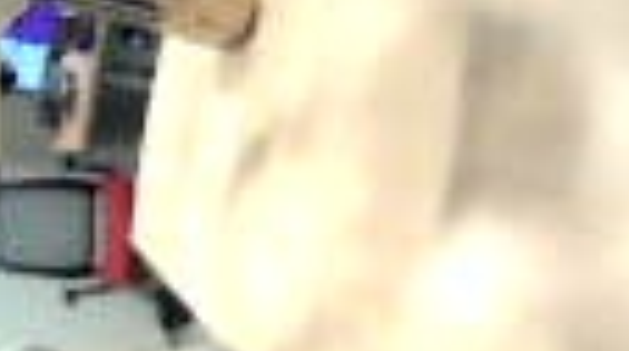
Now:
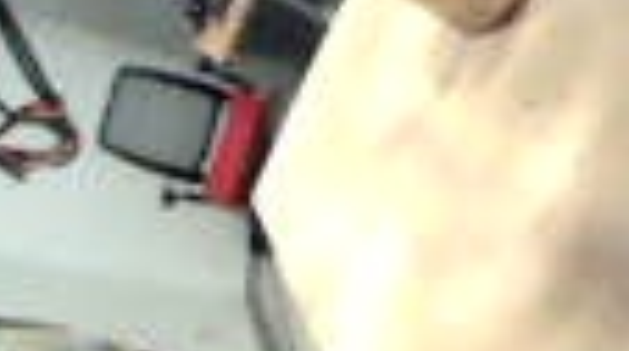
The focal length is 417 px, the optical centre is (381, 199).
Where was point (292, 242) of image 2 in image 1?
[168, 253]
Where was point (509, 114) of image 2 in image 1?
[268, 93]
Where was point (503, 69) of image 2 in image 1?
[261, 65]
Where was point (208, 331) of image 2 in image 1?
out of view
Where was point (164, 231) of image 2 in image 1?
[75, 335]
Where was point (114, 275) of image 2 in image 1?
out of view
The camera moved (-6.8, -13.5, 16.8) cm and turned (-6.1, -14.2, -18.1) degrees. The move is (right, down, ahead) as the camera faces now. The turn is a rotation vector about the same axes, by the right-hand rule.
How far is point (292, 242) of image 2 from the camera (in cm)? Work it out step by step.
Match in image 1: (168, 253)
Lens distortion: too large to triangulate
Estimated depth ~ 58.9 cm
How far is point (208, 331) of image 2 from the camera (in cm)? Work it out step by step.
Match in image 1: out of view, so can't triangulate
Estimated depth ~ 213.0 cm
